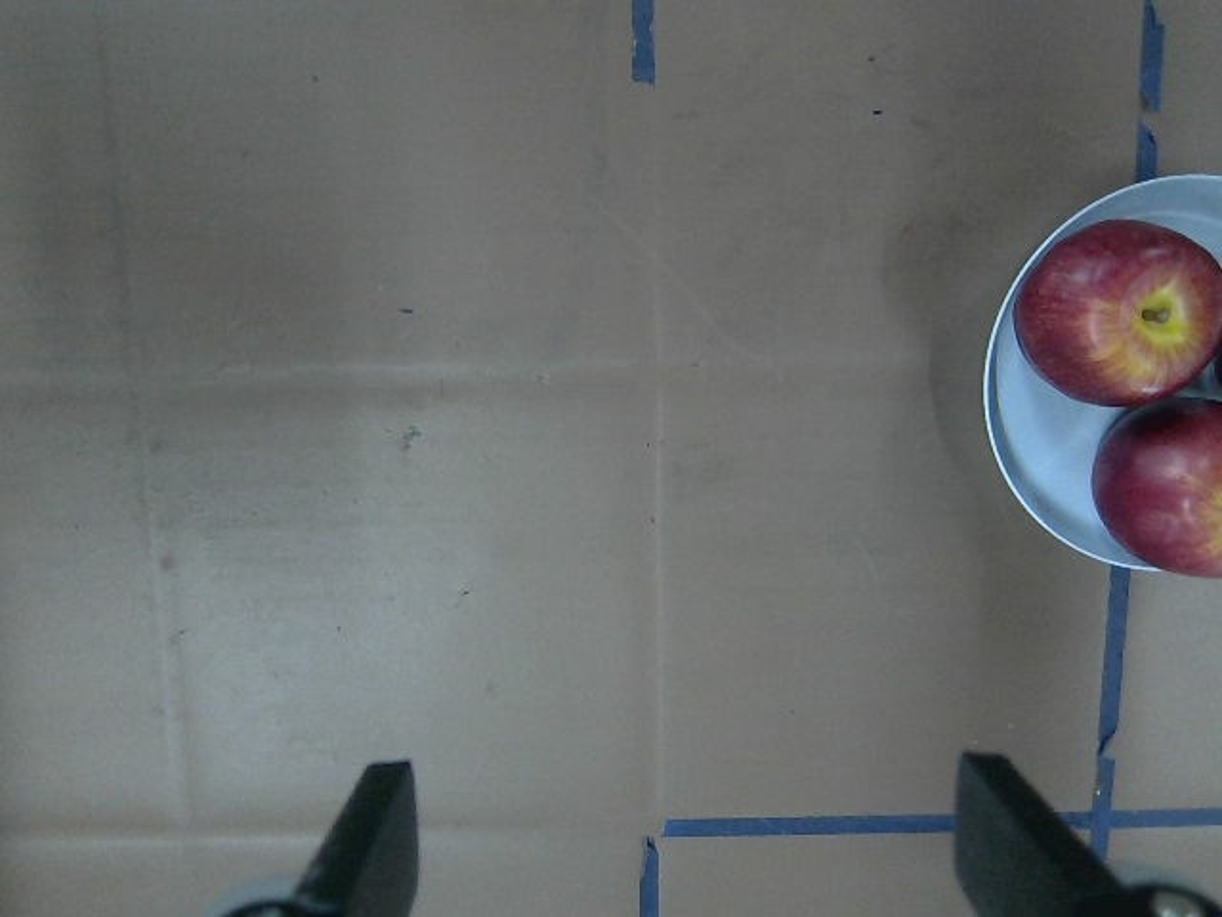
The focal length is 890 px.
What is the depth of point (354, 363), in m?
0.43
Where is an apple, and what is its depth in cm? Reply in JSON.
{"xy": [1117, 310], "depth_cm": 35.5}
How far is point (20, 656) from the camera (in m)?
0.45
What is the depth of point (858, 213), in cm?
41.7
